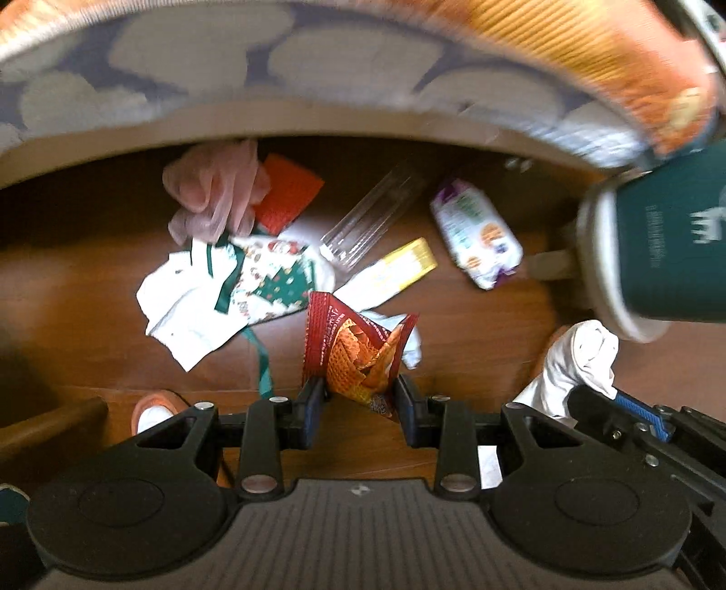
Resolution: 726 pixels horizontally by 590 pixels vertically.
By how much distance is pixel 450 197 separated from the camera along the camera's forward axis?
45.1 cm

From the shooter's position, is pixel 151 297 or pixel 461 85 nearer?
pixel 461 85

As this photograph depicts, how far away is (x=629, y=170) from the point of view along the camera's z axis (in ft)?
1.051

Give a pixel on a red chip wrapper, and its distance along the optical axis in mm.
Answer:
(359,350), 138 mm

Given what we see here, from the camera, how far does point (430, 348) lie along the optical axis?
484 mm

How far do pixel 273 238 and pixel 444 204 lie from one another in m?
0.237

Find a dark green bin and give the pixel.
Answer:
(672, 245)

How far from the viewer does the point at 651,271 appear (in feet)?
0.999

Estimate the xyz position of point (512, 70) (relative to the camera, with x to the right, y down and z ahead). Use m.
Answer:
(0.100, -0.153, 0.167)

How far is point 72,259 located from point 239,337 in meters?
0.301

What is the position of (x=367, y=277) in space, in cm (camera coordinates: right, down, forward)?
(0.9, -3.2, 42.6)

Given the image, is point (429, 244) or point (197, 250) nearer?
point (197, 250)

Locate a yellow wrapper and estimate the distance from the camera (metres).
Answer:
[399,268], 0.431 metres

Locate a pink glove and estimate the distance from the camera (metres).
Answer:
(218, 191), 0.339 metres

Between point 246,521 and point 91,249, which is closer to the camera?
point 246,521

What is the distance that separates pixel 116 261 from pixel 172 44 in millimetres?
372

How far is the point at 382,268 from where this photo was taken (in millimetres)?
427

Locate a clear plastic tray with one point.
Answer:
(372, 218)

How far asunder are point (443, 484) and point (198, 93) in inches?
9.67

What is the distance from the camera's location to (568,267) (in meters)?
0.456

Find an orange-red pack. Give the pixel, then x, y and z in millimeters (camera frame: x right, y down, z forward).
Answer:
(286, 191), at (-97, -148, 423)

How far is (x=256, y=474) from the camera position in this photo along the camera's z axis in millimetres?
63

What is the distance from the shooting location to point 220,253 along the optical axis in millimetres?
382
